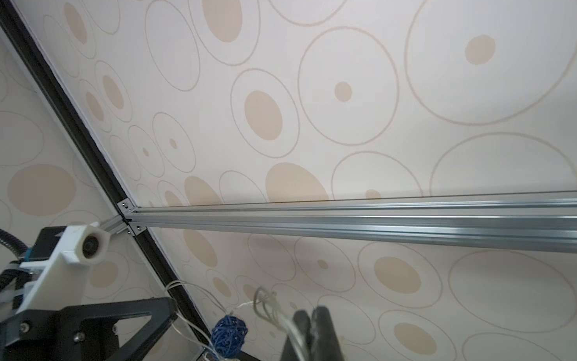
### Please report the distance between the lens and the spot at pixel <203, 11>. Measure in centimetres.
30.0 centimetres

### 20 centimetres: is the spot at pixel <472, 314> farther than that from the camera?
yes

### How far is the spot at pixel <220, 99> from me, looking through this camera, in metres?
0.353 metres

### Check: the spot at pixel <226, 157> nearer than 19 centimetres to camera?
no

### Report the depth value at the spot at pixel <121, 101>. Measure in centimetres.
50.5 centimetres

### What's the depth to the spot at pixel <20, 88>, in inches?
23.6 inches

